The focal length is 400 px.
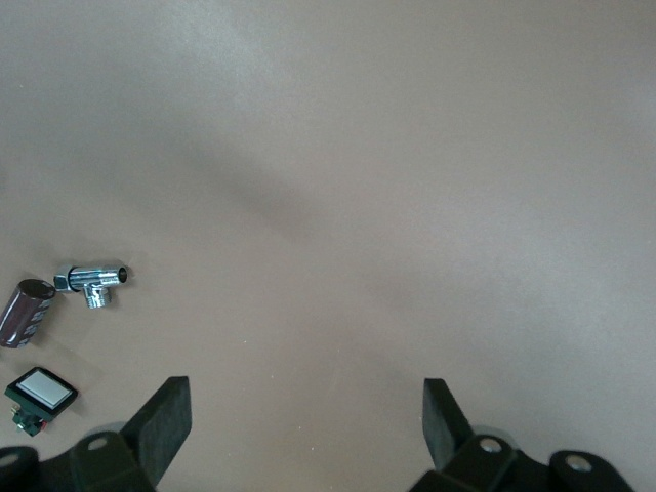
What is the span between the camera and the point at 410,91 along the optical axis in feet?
1.060

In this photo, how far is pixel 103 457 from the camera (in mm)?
99

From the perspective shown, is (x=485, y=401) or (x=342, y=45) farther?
(x=485, y=401)

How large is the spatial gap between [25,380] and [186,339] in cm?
15.6

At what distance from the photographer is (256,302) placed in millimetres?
365

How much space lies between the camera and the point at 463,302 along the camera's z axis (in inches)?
13.89

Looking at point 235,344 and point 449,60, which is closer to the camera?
point 449,60

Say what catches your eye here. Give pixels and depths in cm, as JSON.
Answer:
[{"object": "white-capped switch", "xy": [41, 392], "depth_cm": 37.2}, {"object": "brown cylinder", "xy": [26, 313], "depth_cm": 35.6}, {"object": "chrome fitting", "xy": [93, 282], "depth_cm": 35.2}]

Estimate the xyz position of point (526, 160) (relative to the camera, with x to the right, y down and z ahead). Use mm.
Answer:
(162, -75, 327)

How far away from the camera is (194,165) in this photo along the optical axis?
345 mm

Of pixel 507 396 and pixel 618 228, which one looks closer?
pixel 618 228

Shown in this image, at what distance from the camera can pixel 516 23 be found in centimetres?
30.9

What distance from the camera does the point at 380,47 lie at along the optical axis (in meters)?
0.319

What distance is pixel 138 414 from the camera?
12.0 centimetres

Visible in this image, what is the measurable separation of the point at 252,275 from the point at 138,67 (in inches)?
7.93

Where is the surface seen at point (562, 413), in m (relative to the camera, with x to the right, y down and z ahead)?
(0.215, 0.152, 0.367)

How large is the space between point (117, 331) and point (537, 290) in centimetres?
39.0

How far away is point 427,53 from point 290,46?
0.111 metres
